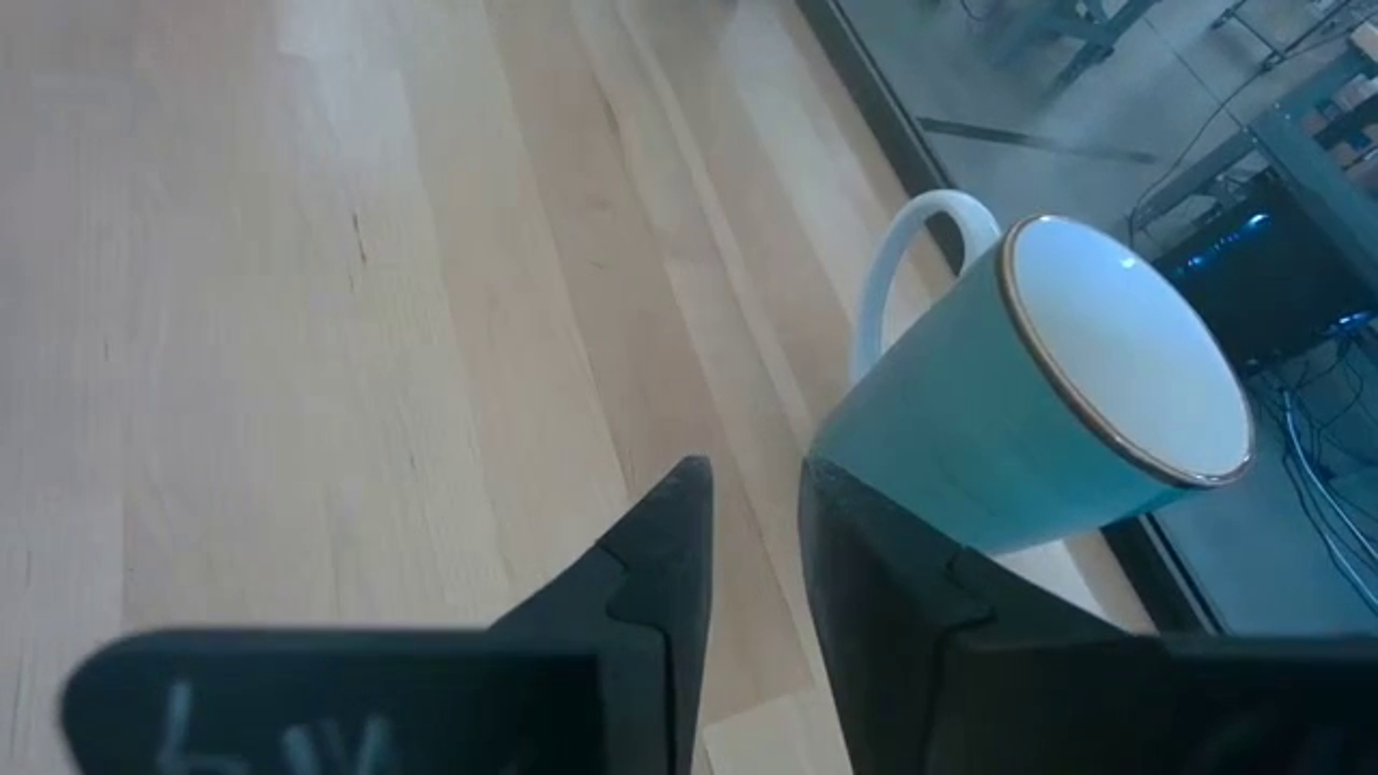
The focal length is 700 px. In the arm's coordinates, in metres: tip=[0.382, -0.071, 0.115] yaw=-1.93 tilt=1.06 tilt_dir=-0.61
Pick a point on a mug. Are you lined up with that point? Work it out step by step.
Mug: at (1045, 412)
Going straight down, the gripper lands at: (546, 692)
Error right in the image ≈ 0.104 m
Error up in the image ≈ 0.058 m
Image right, in the arm's axes = (cos(yaw), sin(yaw)) = (cos(-1.93), sin(-1.93)) = (-0.352, -0.936)
Image up, in the arm's axes = (-sin(yaw), cos(yaw)) = (0.936, -0.352)
Move = error right * image right + error up * image up = 0.104 * (-0.352, -0.936) + 0.058 * (0.936, -0.352) = (0.018, -0.118) m
Goal = tip + move = (0.382, -0.071) + (0.018, -0.118) = (0.400, -0.189) m
Length of the move = sqrt(0.018^2 + (-0.118)^2) = 0.119 m
Lined up (within 0.02 m)? 0.119 >= 0.02, so no
